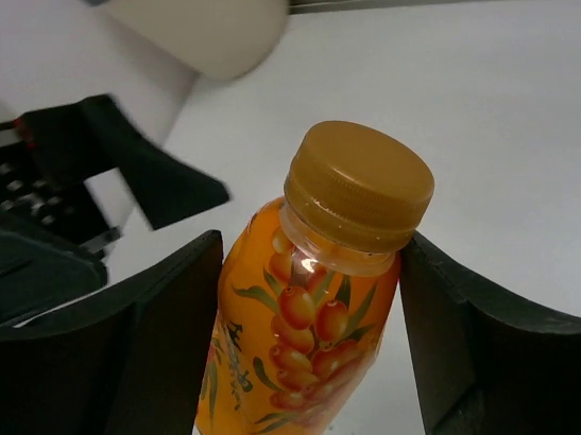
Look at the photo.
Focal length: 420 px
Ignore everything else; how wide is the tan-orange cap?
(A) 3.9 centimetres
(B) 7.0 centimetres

(A) 3.9 centimetres

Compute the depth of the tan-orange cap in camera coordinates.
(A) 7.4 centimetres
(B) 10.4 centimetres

(B) 10.4 centimetres

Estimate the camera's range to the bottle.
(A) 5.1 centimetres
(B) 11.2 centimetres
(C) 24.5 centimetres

(B) 11.2 centimetres

